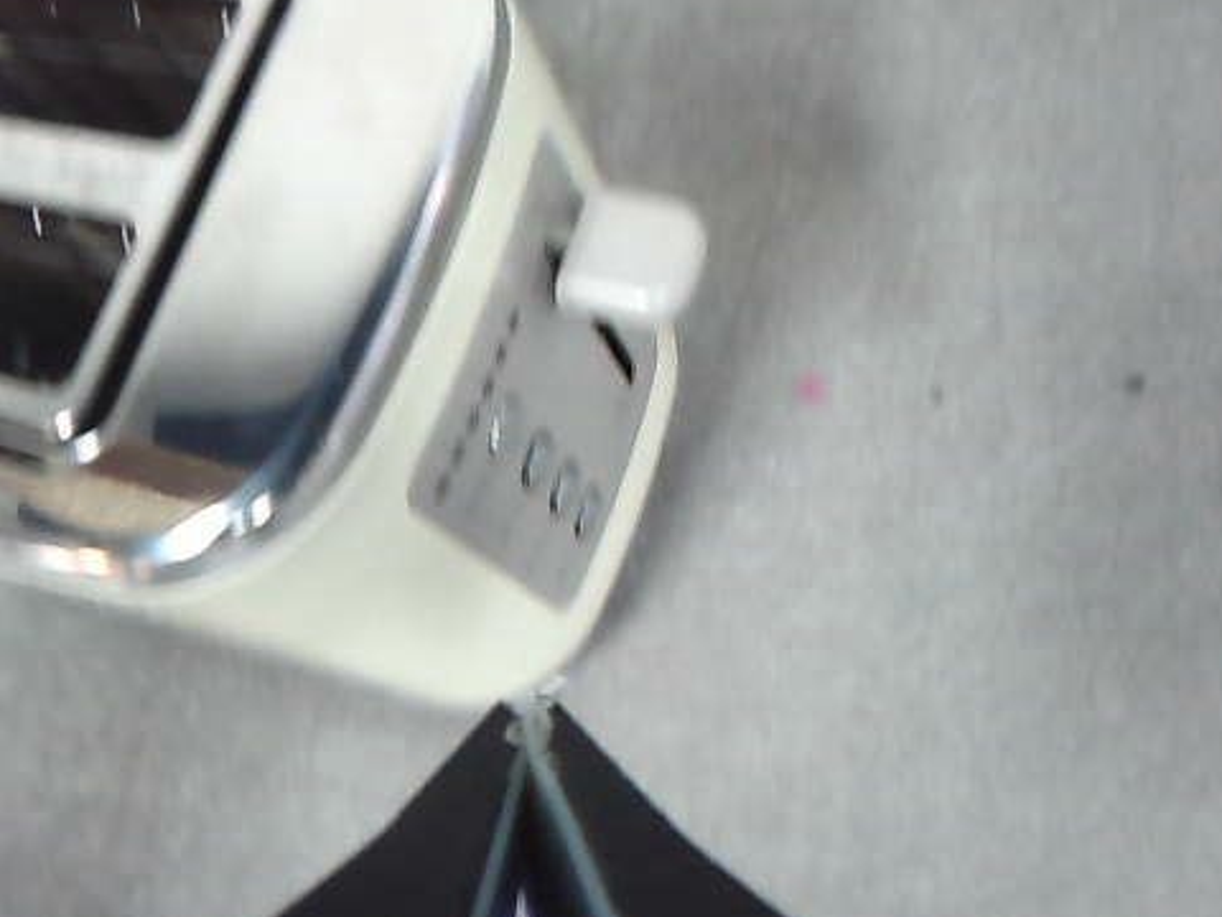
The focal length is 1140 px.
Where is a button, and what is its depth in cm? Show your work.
Location: (630, 258)
Endpoints: (571, 242), (702, 275)
Size in pixels = sqrt((702 - 571)^2 + (275 - 242)^2) = 135 px
Physical size ≈ 2.9 cm
Distance from the camera = focal length * physical size / size in pixels = 1140 * 2.9 / 135 = 24.5 cm
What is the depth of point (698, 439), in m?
0.369
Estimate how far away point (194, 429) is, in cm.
20.3
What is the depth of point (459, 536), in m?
0.245
